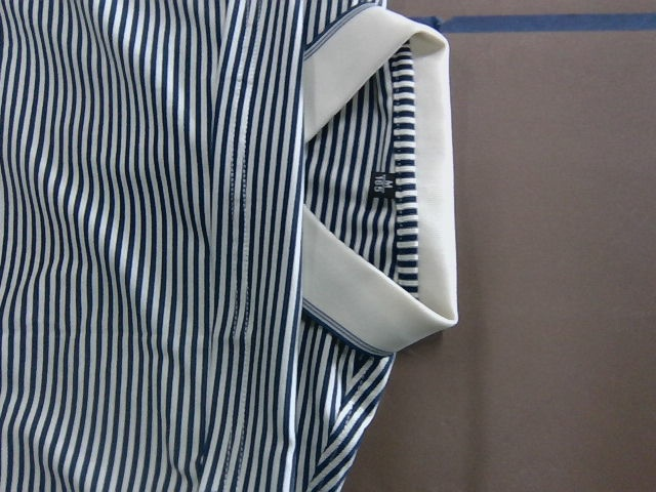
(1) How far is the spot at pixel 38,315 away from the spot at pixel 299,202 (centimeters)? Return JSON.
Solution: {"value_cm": 15.9}
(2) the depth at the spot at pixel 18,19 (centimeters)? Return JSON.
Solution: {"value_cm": 28.5}
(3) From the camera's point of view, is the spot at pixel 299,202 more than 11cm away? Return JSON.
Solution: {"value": true}
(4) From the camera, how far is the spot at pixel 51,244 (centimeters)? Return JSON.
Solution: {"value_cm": 26.9}
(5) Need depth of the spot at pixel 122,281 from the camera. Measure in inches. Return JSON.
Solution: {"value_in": 10.2}
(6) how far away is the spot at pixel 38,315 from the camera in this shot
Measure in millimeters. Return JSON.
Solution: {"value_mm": 263}
